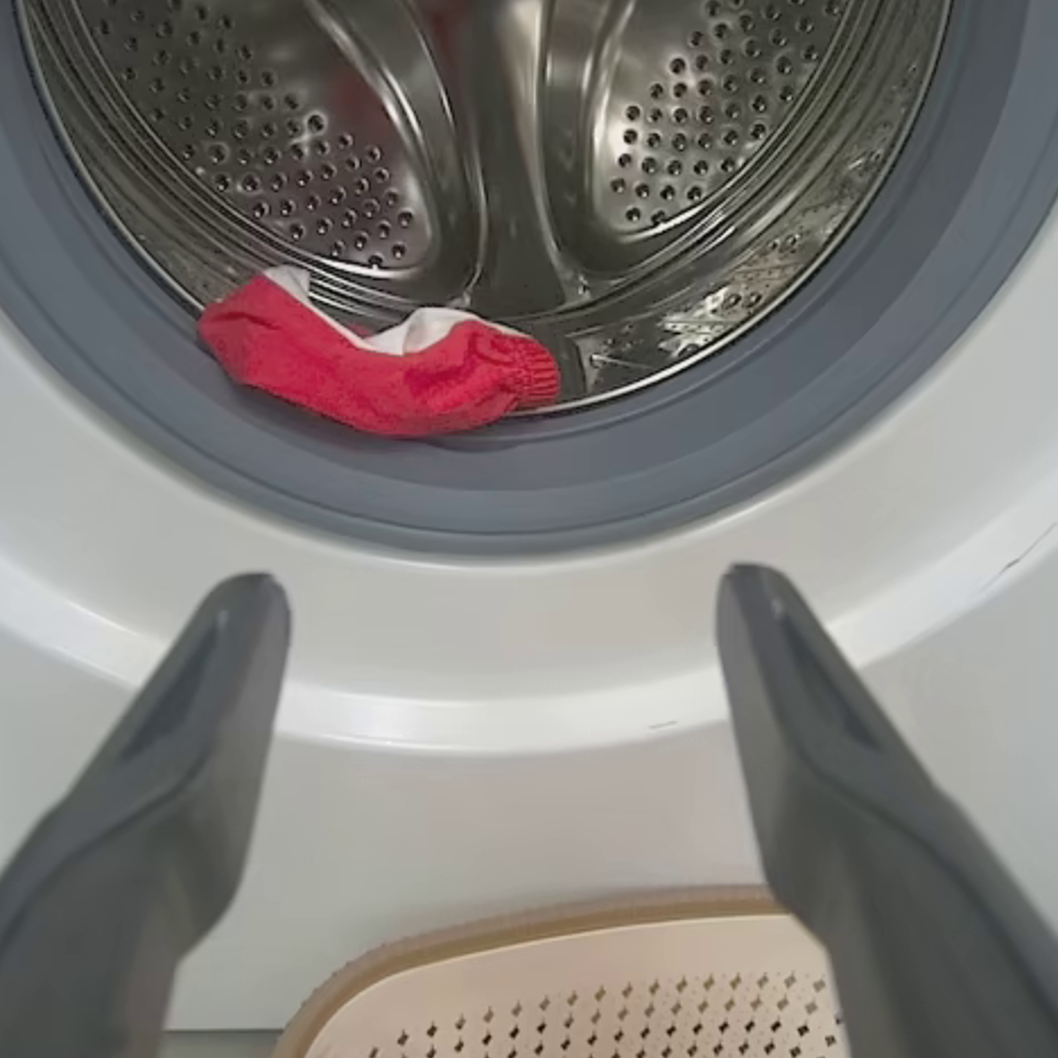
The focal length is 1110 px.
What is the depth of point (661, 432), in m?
0.391
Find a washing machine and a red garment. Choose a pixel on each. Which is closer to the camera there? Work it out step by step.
Washing machine: at (887, 21), depth ≈ 33.5 cm
Red garment: at (423, 376), depth ≈ 40.2 cm
Comparison: 33.5 < 40.2
Answer: washing machine
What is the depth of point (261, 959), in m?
0.491
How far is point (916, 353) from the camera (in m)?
0.354
